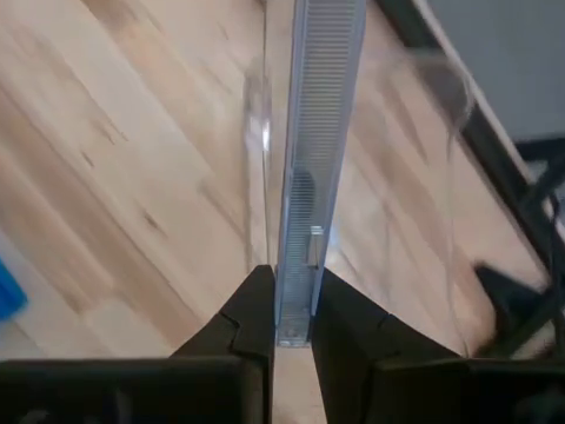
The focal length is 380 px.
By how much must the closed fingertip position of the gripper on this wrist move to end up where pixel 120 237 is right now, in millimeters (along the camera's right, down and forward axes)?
(-148, 3, 225)

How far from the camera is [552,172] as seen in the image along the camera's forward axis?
1.322 feet

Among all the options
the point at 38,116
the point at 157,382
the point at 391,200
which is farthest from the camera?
the point at 391,200

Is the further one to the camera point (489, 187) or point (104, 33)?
point (489, 187)

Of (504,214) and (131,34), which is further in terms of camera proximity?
(504,214)

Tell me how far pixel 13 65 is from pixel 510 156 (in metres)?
0.481

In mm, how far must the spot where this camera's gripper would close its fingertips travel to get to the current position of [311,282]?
25

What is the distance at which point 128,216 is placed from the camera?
335 millimetres

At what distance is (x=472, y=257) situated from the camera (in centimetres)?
42.2

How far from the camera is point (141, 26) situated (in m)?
0.331

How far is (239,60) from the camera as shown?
1.159 feet

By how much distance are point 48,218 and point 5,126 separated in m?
0.086

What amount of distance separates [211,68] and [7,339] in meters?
0.302

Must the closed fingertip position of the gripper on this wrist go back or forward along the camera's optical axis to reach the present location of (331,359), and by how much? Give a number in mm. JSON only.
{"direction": "back", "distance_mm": 31}

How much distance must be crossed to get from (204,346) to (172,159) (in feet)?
0.997

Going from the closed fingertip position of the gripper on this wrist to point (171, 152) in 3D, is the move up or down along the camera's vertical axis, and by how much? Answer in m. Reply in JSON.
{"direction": "up", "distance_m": 0.073}

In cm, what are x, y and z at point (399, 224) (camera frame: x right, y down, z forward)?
(11.8, 1.3, 39.9)

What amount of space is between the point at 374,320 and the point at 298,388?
345mm

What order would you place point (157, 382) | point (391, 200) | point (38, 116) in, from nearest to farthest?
point (157, 382) < point (38, 116) < point (391, 200)

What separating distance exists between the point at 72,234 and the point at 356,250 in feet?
0.877

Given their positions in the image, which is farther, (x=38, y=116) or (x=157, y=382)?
(x=38, y=116)

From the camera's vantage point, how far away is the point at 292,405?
38.0 centimetres

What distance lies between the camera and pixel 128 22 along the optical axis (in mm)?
328

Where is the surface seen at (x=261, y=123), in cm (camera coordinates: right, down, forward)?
(-2.0, -8.4, 36.1)

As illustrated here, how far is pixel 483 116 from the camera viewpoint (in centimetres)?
40.4

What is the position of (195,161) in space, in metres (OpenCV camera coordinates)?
(-0.080, -0.046, 0.348)

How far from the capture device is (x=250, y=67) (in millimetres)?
356
